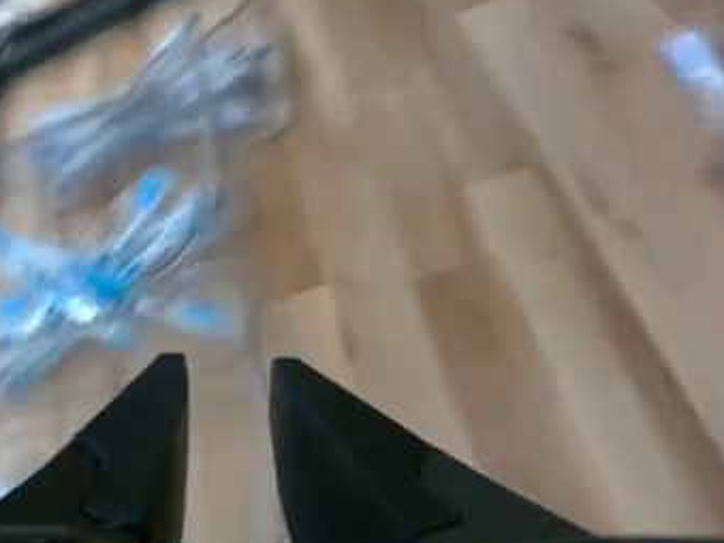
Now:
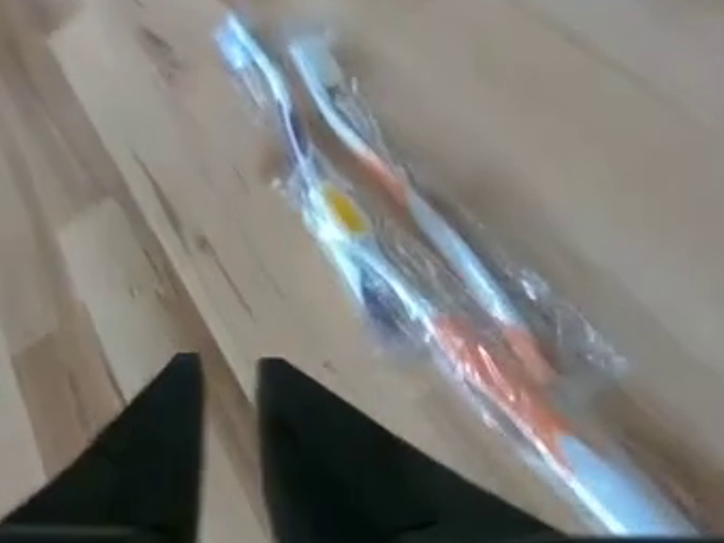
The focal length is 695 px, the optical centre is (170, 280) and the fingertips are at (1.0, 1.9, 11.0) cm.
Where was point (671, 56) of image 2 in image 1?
out of view
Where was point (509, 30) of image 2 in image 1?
out of view
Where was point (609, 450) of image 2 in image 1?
out of view
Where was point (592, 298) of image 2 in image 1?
out of view
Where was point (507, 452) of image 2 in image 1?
out of view
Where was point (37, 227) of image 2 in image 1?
[444, 179]
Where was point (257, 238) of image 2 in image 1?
[693, 233]
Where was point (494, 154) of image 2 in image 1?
out of view
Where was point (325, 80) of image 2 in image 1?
out of view
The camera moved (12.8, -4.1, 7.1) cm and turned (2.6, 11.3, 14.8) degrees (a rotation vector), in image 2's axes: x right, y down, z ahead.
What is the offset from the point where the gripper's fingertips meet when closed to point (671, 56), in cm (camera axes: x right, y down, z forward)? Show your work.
In image 1: out of view, so can't triangulate
Estimated depth ≈ 24.0 cm
Right of the camera ≈ 17.6 cm
Down from the camera ≈ -7.8 cm
Offset = (right, down, depth) - fingertips = (17.6, -7.8, 24.0) - (1.0, 1.9, 11.0) = (16.6, -9.7, 13.0) cm
Would the fingertips close on that exact spot? no
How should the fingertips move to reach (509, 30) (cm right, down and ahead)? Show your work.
In image 1: out of view, so can't triangulate
Estimated depth ≈ 27.8 cm
Right of the camera ≈ 13.7 cm
Down from the camera ≈ -10.1 cm
Offset = (right, down, depth) - fingertips = (13.7, -10.1, 27.8) - (1.0, 1.9, 11.0) = (12.7, -12.0, 16.8) cm
Would the fingertips close on that exact spot? no
